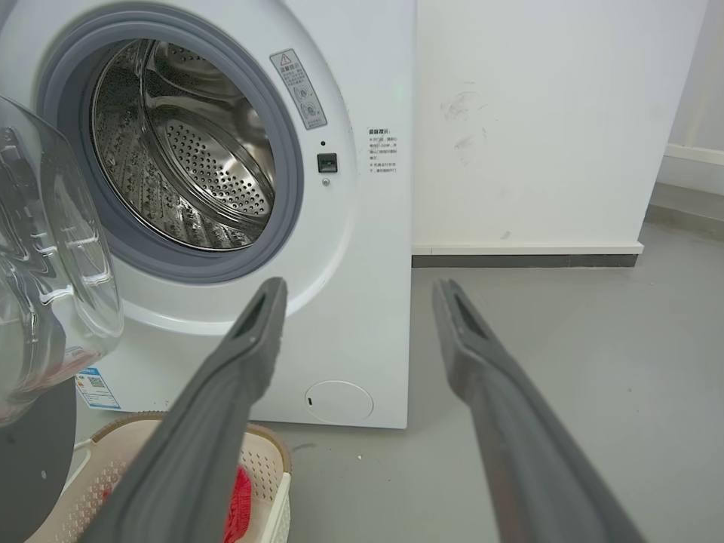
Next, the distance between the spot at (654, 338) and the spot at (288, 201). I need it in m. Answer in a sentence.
As the crow flies, the spot at (654, 338) to the spot at (288, 201) is 0.872 meters.
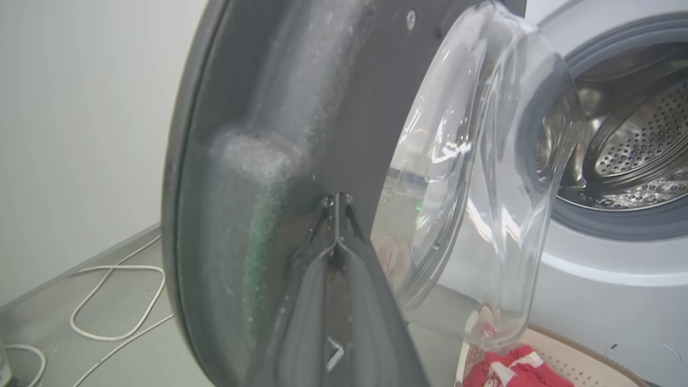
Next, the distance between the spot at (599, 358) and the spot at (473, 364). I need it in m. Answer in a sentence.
As the crow flies, the spot at (599, 358) to the spot at (473, 364) is 0.212 meters.
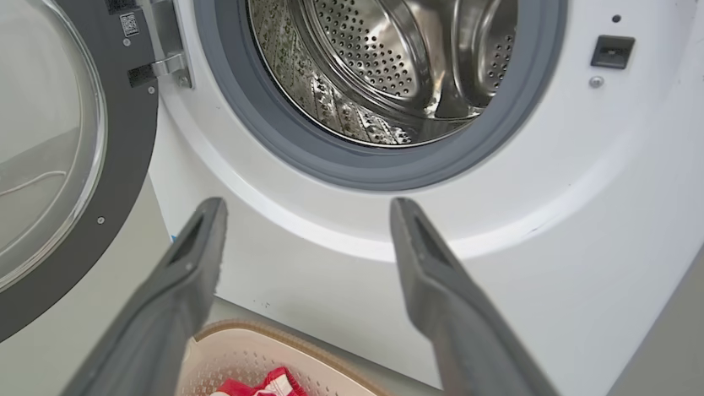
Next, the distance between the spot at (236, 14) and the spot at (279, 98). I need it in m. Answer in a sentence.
As the crow flies, the spot at (236, 14) to the spot at (279, 98) is 0.108 meters.
